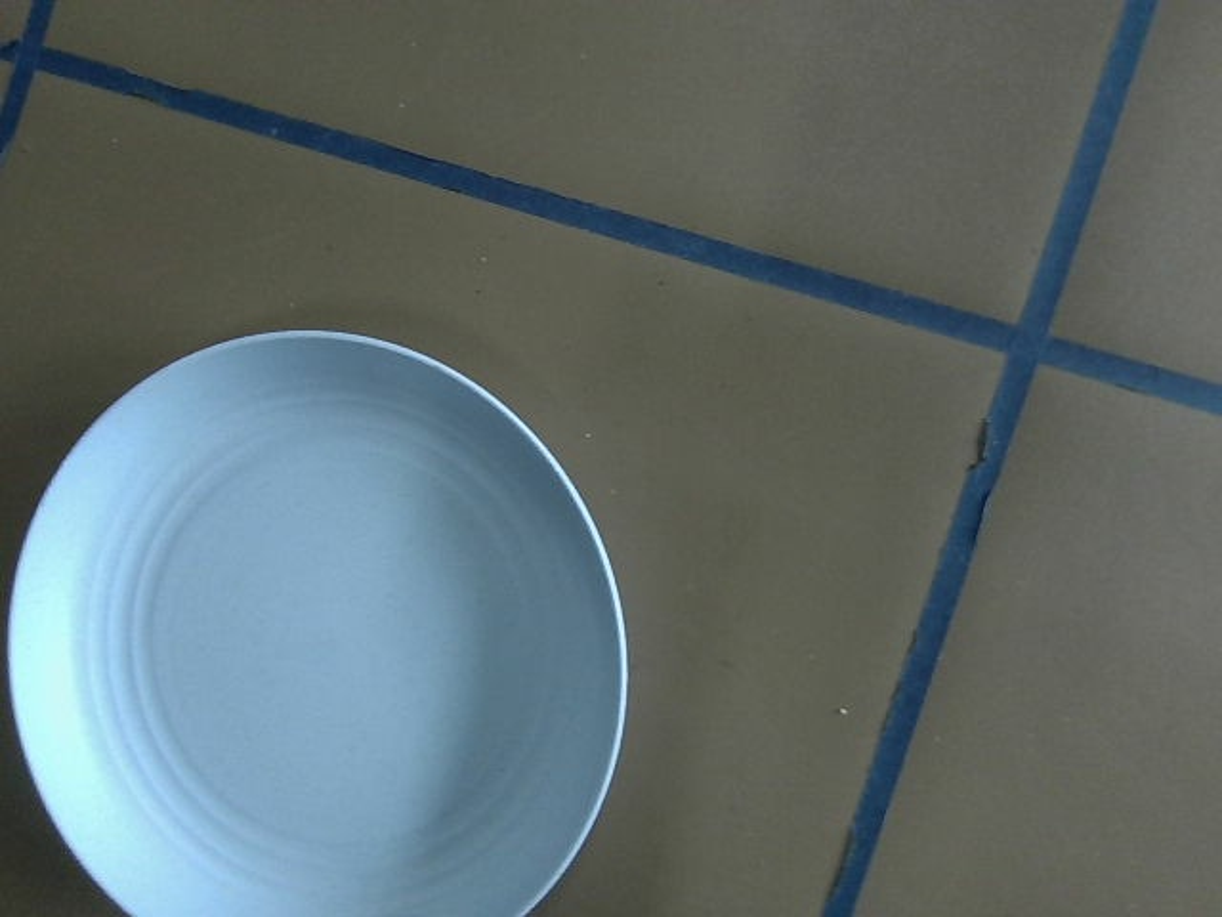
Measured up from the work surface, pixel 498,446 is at 1.5 cm.
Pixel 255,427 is 1.5 cm above the work surface.
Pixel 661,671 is 0.0 cm above the work surface.
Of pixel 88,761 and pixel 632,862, pixel 632,862 is lower.
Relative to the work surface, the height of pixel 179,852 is 1.8 cm.
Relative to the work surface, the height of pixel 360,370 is 1.9 cm.
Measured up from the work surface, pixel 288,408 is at 1.5 cm.
